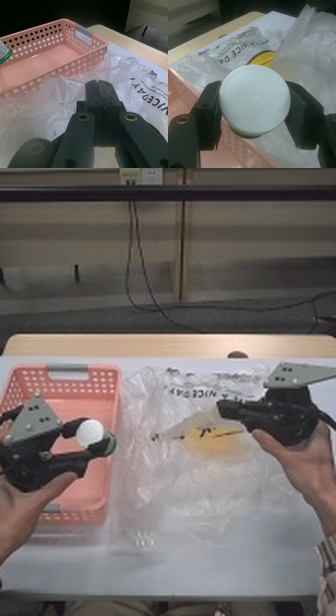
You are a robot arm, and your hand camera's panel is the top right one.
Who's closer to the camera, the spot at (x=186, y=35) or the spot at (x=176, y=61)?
Of the two, the spot at (x=186, y=35) and the spot at (x=176, y=61), the one nearest the camera is the spot at (x=176, y=61).
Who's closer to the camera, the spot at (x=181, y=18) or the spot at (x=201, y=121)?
Of the two, the spot at (x=181, y=18) and the spot at (x=201, y=121), the one nearest the camera is the spot at (x=201, y=121).
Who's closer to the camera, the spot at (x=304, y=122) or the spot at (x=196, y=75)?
Of the two, the spot at (x=304, y=122) and the spot at (x=196, y=75), the one nearest the camera is the spot at (x=304, y=122).
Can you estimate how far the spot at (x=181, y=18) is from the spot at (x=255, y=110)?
distance from the spot at (x=255, y=110) to the spot at (x=181, y=18) is roughly 170.4 cm
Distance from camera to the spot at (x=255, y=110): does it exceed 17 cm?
No.
